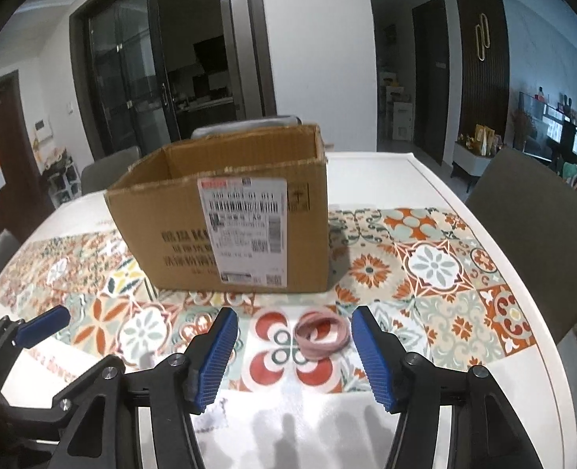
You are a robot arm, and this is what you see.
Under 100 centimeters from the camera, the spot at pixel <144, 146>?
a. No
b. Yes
a.
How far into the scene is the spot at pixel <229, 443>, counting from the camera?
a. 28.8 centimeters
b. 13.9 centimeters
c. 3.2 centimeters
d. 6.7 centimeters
b.
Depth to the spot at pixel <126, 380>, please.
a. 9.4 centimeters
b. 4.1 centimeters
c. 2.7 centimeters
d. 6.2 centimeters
d.
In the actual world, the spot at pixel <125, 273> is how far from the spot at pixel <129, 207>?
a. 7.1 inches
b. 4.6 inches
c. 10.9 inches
a.
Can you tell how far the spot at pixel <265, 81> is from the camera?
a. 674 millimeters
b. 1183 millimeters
b.
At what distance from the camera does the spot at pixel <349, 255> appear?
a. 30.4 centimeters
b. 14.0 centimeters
a.
